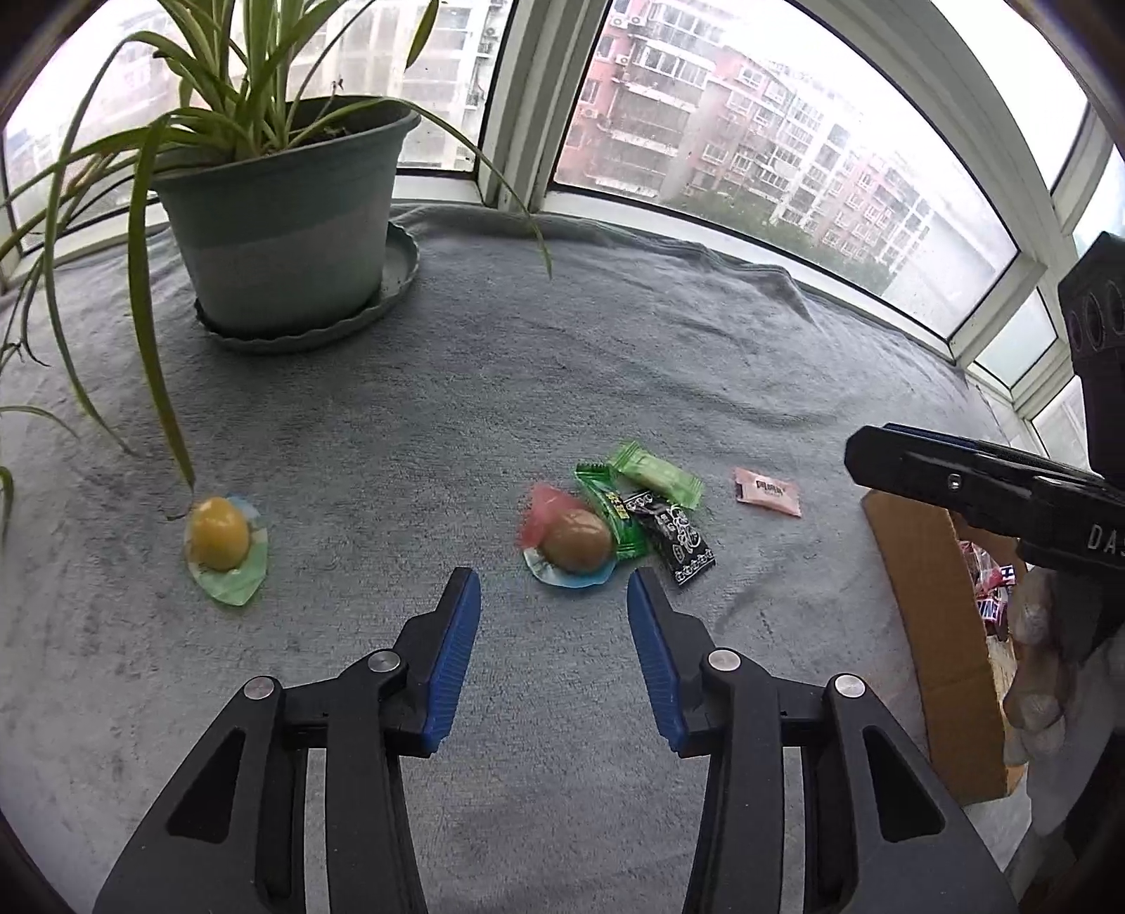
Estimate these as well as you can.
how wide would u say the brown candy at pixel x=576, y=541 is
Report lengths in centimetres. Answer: Maybe 2.7 centimetres.
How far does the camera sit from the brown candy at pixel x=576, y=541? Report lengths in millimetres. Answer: I'd say 172 millimetres.
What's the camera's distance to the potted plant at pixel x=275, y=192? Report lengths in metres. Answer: Approximately 0.122 metres.
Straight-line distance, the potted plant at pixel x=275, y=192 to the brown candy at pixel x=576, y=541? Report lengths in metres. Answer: Close to 0.194 metres.
